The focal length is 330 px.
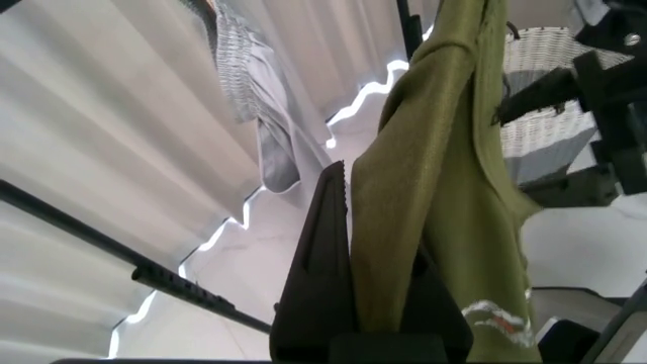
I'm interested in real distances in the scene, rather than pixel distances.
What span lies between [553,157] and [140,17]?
4.158 ft

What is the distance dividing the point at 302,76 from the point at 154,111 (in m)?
0.626

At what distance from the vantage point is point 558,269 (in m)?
0.971

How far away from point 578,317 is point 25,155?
1.498m

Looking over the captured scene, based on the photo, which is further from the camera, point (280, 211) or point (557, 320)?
point (280, 211)

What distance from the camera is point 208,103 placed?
1.212m

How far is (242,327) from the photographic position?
4.189 ft

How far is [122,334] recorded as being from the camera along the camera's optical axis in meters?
1.452

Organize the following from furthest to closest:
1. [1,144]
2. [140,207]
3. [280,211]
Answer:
[280,211] → [140,207] → [1,144]

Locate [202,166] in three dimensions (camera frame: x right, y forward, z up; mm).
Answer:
(-487, 1340, 81)

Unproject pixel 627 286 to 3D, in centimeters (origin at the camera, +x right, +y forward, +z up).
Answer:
(83.1, 88.1, -27.2)

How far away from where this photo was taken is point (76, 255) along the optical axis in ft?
3.894

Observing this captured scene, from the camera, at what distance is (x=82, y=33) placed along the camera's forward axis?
0.887m

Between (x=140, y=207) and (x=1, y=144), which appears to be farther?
(x=140, y=207)

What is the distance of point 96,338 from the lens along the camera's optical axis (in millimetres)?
1397

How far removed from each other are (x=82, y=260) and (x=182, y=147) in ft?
1.854

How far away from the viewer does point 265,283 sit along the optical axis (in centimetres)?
135.3

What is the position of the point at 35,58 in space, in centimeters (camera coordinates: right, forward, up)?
(-75.4, 84.8, 33.9)

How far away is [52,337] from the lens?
1.241 metres

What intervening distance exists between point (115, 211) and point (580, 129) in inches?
59.78

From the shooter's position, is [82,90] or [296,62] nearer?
[82,90]

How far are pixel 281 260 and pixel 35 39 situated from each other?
105.6 cm

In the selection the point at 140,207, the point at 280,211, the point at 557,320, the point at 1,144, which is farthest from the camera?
the point at 280,211
